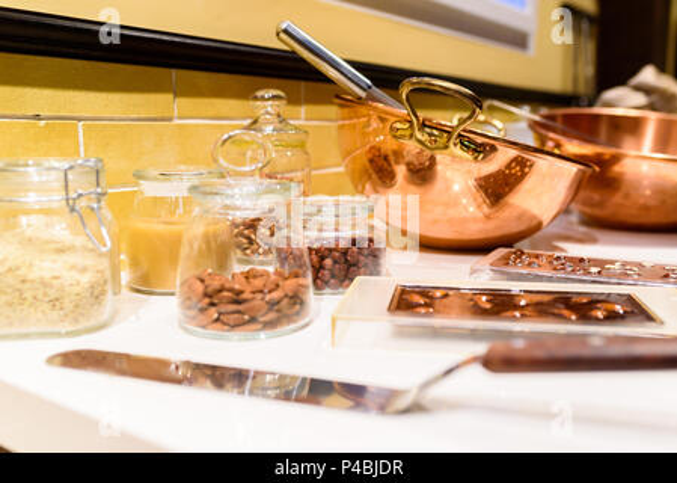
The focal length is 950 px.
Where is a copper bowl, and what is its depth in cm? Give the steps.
Location: (451, 172)
Opposite edges: (340, 133), (563, 209)
Size in the image = √((563 − 340)² + (209 − 133)²) = 236 px
Actual size ≈ 23.0 cm
Depth = focal length × actual size ÷ size in the image = 950 × 23.0 ÷ 236 = 92.6 cm
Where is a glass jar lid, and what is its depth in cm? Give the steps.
Location: (246, 192)
Opposite edges: (190, 193), (302, 192)
Size in the image = √((302 − 190)² + (193 − 192)²) = 112 px
Actual size ≈ 8.6 cm
Depth = focal length × actual size ÷ size in the image = 950 × 8.6 ÷ 112 = 72.9 cm
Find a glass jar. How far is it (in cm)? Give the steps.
Location: (237, 275)
Opposite edges: (242, 181), (245, 338)
Size in the image = √((245 − 242)² + (338 − 181)²) = 157 px
Actual size ≈ 12.0 cm
Depth = focal length × actual size ÷ size in the image = 950 × 12.0 ÷ 157 = 72.6 cm
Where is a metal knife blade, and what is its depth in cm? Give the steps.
Location: (234, 381)
Opposite edges: (50, 356), (403, 408)
Size in the image = √((403 − 50)² + (408 − 356)²) = 357 px
Actual size ≈ 24.0 cm
Depth = focal length × actual size ÷ size in the image = 950 × 24.0 ÷ 357 = 63.9 cm
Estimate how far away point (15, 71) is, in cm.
82.3
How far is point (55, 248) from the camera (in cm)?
71.3
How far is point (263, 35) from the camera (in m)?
1.093
